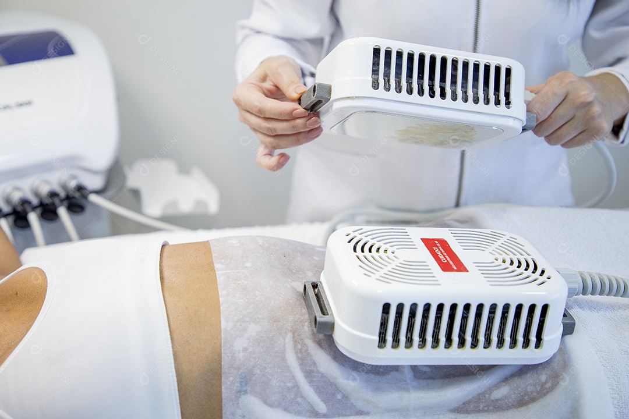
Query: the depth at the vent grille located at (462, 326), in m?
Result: Depth: 0.65 m.
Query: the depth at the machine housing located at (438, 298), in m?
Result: Depth: 0.62 m.
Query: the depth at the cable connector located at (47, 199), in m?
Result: Depth: 1.05 m.
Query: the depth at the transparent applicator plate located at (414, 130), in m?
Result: Depth: 0.75 m.
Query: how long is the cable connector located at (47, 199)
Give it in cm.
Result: I'd say 6 cm.
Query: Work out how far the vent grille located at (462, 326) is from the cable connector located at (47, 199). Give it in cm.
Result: approx 66 cm
